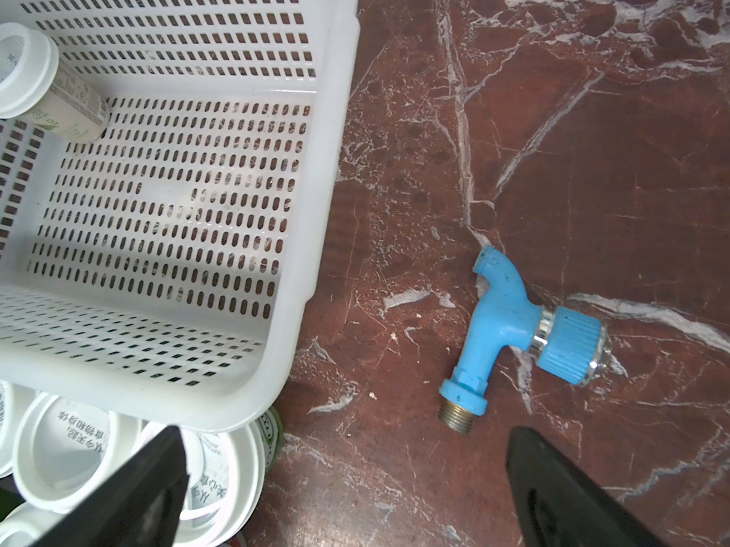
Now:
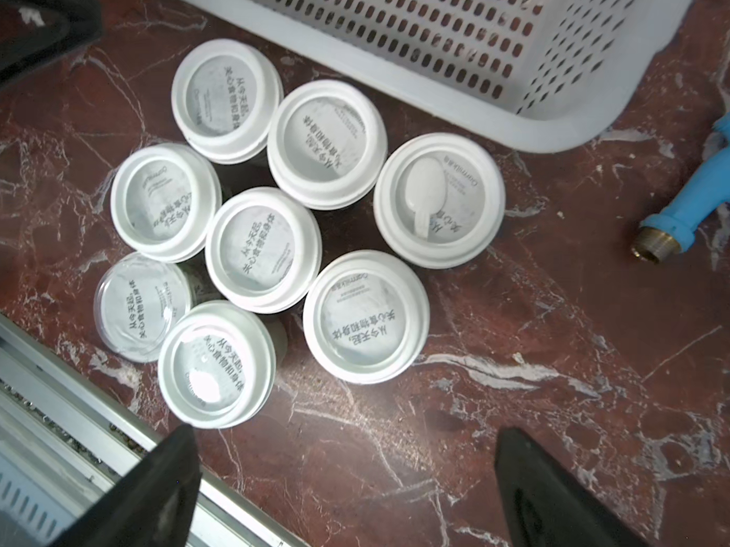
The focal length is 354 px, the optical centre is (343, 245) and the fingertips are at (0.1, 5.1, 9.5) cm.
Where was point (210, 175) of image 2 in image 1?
out of view
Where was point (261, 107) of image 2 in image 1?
[10, 420]
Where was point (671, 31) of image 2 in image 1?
[308, 282]
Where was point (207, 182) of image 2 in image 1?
out of view
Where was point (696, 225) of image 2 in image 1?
[485, 380]
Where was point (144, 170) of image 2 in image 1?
out of view
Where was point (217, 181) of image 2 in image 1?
out of view
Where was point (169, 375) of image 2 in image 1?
out of view
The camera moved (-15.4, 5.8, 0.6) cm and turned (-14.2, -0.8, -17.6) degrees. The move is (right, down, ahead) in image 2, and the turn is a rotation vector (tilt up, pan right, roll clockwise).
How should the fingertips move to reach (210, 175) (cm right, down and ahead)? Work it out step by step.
Same point in image 1: out of view, so can't triangulate
Depth by eye ≈ 22.8 cm
Right of the camera ≈ -8.6 cm
Down from the camera ≈ -4.2 cm
From the fingertips = (right, down, depth) - fingertips = (-8.6, -4.2, 22.8) - (0.1, 5.1, 9.5) = (-8.7, -9.3, 13.3) cm
Between the fingers? no
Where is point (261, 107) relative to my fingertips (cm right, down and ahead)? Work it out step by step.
Same point in image 1: (10, 420)
Lens distortion: small
With the camera's turn undone = (10, 420) rotated by (14.2, 0.8, 17.6) degrees = (14, 223)
Disparity in x = 14 - 261 = -247 px
Pixels from centre = 14 - 343 = -329 px
Depth = (focal length · move right - pixels from centre · move ahead) / disparity = (354 · (-15.4) - (-329) · 0.6) / (-247) = (-5451.6 - (-197.4)) / (-247) = -5254.2 / (-247) = 21.3 cm
Right of the camera ≈ -5.0 cm
Down from the camera ≈ -7.7 cm
From the fingertips = (right, down, depth) - fingertips = (-5.0, -7.7, 21.3) - (0.1, 5.1, 9.5) = (-5.1, -12.8, 11.8) cm
Between the fingers? no
